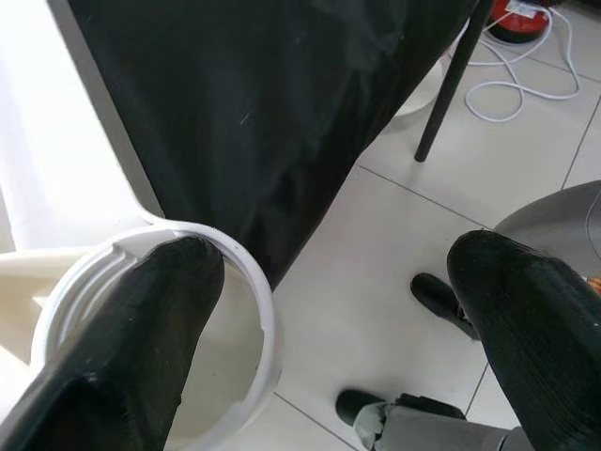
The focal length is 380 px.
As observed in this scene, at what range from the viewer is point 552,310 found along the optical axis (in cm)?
6.4

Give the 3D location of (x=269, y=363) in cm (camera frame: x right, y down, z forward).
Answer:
(-0.9, 3.4, 9.1)

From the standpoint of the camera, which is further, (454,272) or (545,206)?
(545,206)

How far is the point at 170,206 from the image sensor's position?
0.135 meters

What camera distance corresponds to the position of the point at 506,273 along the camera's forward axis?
0.077 meters

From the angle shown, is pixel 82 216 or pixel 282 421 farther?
pixel 282 421

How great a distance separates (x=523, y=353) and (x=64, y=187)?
148 millimetres

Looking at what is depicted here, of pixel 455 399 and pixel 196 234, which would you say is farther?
pixel 455 399

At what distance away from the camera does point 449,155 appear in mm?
945

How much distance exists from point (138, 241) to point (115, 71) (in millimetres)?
94

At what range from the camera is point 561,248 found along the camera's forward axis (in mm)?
358

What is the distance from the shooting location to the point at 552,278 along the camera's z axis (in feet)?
0.220

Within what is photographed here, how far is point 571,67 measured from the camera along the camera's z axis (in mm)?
1034

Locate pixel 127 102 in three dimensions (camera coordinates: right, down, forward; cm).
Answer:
(-7.2, -4.7, 15.1)

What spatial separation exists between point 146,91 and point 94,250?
82 millimetres

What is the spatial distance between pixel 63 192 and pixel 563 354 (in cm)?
15.2

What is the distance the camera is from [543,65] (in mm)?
1067
